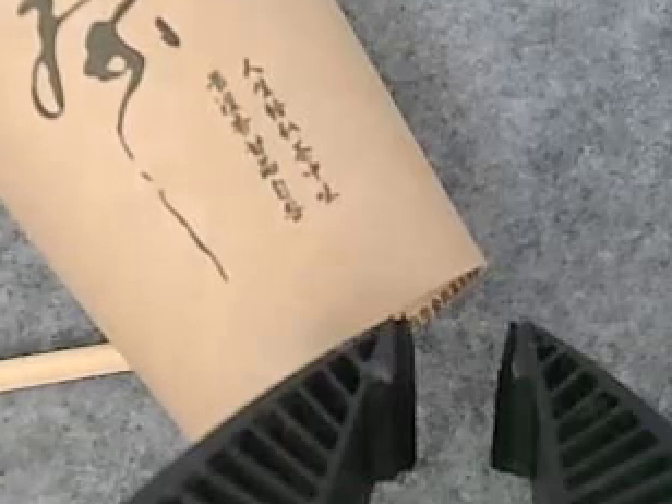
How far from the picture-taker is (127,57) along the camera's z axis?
0.14 m

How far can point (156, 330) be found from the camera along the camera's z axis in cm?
14.1

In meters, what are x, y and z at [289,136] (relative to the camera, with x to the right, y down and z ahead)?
(-0.006, -0.016, 0.136)

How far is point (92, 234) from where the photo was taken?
140mm

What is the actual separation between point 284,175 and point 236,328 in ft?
0.07

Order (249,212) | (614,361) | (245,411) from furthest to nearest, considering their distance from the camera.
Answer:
1. (614,361)
2. (249,212)
3. (245,411)

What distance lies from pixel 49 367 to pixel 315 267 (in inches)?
2.95

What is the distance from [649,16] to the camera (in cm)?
18.9

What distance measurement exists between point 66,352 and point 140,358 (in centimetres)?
4.6

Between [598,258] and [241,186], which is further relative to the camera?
[598,258]

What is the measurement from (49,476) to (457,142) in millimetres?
95

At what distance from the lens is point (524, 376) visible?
0.393ft

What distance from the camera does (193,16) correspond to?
13.6cm

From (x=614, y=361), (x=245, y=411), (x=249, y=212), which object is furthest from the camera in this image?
(x=614, y=361)

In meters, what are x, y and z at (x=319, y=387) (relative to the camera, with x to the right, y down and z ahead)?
(-0.002, 0.015, 0.113)

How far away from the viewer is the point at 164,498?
3.71 inches

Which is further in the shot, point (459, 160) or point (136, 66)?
point (459, 160)

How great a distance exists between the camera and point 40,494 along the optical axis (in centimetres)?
18.6

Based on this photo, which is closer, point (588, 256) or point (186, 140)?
point (186, 140)

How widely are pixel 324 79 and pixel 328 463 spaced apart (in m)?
0.06

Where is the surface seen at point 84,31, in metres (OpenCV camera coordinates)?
(-0.033, -0.029, 0.135)

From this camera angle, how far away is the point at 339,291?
0.440 ft
